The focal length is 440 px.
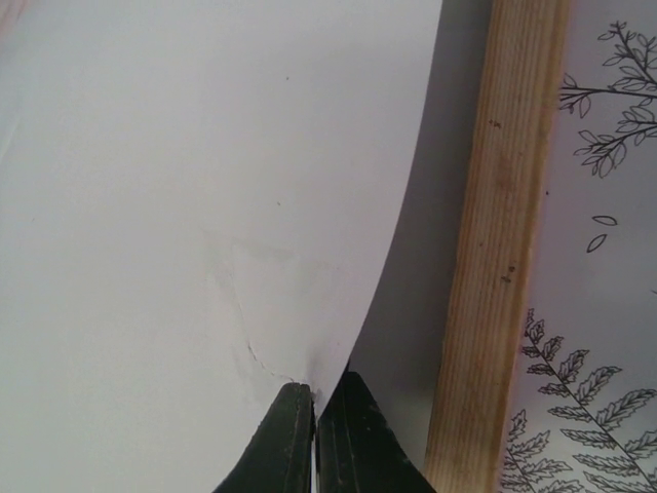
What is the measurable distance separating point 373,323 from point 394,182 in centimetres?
4.1

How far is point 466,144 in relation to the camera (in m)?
0.12

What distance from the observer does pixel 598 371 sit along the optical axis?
103mm

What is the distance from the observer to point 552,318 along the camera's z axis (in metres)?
0.11

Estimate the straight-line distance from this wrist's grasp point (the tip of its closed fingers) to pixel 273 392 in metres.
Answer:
0.05

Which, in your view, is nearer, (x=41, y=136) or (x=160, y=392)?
(x=160, y=392)

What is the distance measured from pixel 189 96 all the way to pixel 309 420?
137 mm

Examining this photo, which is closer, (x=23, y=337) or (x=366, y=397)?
(x=366, y=397)

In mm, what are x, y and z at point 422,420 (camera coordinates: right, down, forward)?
(25, 47, 120)

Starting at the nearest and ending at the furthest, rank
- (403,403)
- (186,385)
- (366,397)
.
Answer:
1. (366,397)
2. (403,403)
3. (186,385)

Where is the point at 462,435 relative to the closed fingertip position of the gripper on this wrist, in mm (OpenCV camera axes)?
(33, 7, 4)

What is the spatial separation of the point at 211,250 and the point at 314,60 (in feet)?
0.24

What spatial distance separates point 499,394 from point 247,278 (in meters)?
0.09

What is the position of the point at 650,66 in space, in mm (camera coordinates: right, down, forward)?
(72, -40, 102)

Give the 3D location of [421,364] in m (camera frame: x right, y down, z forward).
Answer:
(0.025, 0.032, 0.121)

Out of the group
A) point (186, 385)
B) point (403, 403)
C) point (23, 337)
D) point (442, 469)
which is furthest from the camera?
point (23, 337)

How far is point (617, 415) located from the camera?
101 mm

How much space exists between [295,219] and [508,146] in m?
0.07

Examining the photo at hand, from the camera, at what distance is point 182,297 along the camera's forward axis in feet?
0.53

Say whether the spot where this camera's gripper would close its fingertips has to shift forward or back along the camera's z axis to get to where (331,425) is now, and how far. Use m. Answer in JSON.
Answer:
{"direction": "back", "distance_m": 0.024}

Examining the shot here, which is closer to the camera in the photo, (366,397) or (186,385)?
(366,397)

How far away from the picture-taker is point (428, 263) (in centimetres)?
12.2

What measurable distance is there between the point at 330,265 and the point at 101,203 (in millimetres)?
117

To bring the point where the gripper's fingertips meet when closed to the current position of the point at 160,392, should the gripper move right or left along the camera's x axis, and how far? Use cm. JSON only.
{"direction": "left", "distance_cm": 6.2}

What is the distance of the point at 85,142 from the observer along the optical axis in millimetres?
196

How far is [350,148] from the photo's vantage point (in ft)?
0.44

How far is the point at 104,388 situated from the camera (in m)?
0.18
